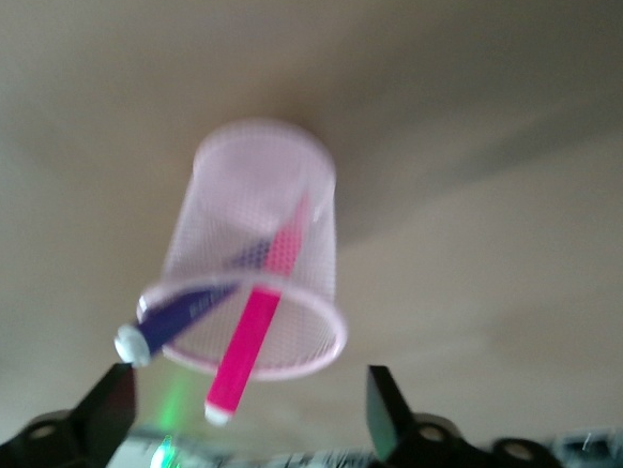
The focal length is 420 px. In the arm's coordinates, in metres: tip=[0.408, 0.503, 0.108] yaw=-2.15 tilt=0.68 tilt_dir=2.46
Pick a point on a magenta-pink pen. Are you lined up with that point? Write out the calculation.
Magenta-pink pen: pixel (248, 351)
Going straight down, the gripper lands at: (276, 192)
Offset right in the image ≈ -0.007 m
Offset up in the image ≈ -0.025 m
Image right, in the arm's axes = (cos(yaw), sin(yaw)) = (cos(-2.15), sin(-2.15)) = (-0.547, -0.837)
Image up, in the arm's axes = (-sin(yaw), cos(yaw)) = (0.837, -0.547)
Move = offset right · image right + offset up · image up = -0.007 · (-0.547, -0.837) + (-0.025) · (0.837, -0.547) = (-0.017, 0.020) m
Goal = tip + move = (0.408, 0.503) + (-0.017, 0.020) = (0.391, 0.523) m
Length of the move = √((-0.017)² + 0.020²) = 0.026 m
Lined up (within 0.02 m)? 0.026 ≥ 0.02, so no
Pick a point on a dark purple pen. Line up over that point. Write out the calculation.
Dark purple pen: pixel (177, 318)
Going straight down, the gripper lands at: (276, 192)
Offset right in the image ≈ -0.035 m
Offset up in the image ≈ 0.006 m, after correcting for the viewing angle (in raw pixels, the point is below the landing spot)
Image right, in the arm's axes = (cos(yaw), sin(yaw)) = (cos(-2.15), sin(-2.15)) = (-0.547, -0.837)
Image up, in the arm's axes = (-sin(yaw), cos(yaw)) = (0.837, -0.547)
Move = offset right · image right + offset up · image up = -0.035 · (-0.547, -0.837) + 0.006 · (0.837, -0.547) = (0.024, 0.026) m
Goal = tip + move = (0.408, 0.503) + (0.024, 0.026) = (0.432, 0.529) m
Length of the move = √(0.024² + 0.026²) = 0.035 m
Lined up to begin with (within 0.02 m)? 0.035 ≥ 0.02, so no
